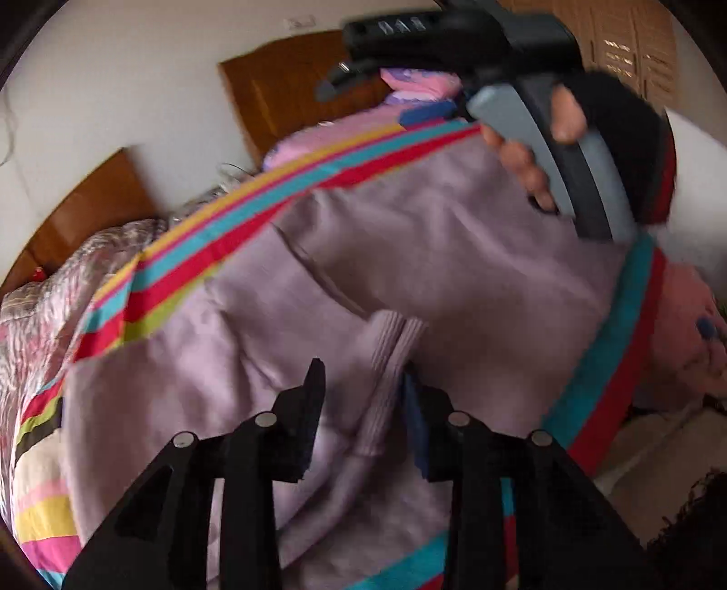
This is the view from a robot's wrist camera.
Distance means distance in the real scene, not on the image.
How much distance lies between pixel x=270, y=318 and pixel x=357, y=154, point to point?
37.6 centimetres
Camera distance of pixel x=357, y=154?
43.2 centimetres
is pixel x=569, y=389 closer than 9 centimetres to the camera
No
